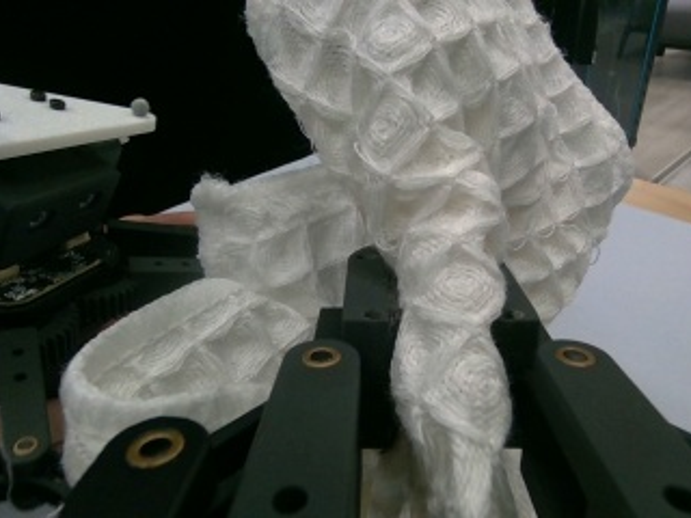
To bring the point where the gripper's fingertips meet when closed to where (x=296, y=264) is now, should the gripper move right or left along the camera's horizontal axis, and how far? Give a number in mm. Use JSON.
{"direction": "left", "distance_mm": 30}

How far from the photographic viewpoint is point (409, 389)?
72mm

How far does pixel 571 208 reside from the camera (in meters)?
0.12

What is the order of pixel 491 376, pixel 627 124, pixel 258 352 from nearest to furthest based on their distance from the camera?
pixel 491 376, pixel 258 352, pixel 627 124

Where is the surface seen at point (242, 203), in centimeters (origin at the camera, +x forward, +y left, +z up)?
(11.7, 2.5, 1.4)

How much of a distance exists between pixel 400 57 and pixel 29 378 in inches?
5.12

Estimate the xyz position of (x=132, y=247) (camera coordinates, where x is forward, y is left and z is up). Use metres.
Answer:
(0.195, 0.085, 0.005)

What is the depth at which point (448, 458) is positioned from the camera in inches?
2.58

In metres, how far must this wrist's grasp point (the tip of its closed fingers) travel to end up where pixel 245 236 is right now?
0.04

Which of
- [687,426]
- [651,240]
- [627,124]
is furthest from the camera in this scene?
[627,124]

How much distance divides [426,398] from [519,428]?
0.02 m

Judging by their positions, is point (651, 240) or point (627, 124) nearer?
point (651, 240)

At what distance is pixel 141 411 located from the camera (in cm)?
8.8

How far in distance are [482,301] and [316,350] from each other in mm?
28

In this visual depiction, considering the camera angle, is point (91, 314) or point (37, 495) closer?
point (37, 495)

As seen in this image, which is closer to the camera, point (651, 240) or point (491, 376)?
point (491, 376)

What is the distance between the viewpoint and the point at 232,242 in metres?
0.12

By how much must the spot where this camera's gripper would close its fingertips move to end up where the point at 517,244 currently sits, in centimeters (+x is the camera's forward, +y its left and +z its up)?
(0.6, -2.6, 1.0)

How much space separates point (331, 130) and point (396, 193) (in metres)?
0.02

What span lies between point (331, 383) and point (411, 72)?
0.05 metres

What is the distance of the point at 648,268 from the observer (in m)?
0.34

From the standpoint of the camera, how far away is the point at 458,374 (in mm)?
69

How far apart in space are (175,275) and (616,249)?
1.095 ft

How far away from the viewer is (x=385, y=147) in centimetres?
8.3

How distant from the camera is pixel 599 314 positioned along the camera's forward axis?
307mm

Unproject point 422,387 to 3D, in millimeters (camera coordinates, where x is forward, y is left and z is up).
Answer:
(71, -12, -20)

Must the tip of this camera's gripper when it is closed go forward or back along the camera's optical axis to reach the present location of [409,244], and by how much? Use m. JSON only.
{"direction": "back", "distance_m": 0.028}
